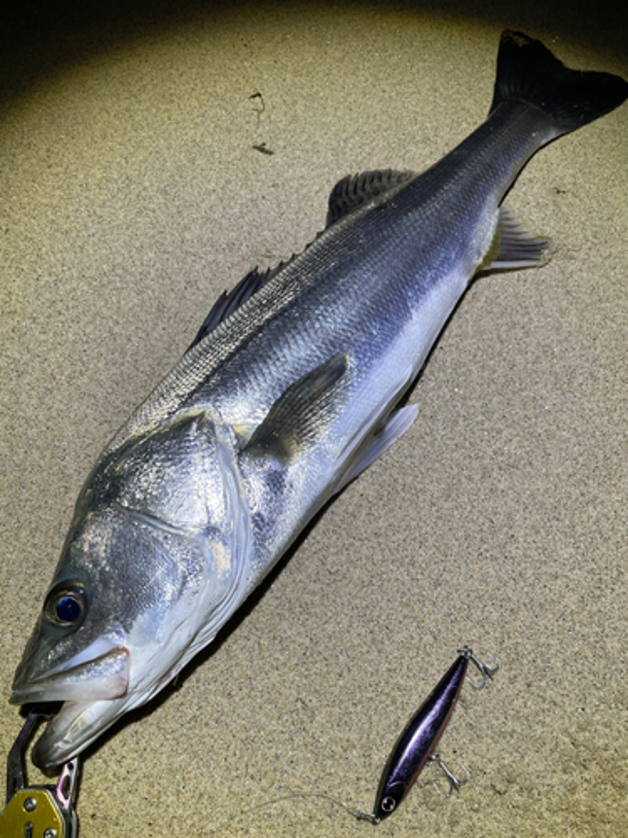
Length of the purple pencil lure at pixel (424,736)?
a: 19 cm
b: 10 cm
b
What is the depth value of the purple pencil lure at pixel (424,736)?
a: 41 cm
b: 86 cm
a
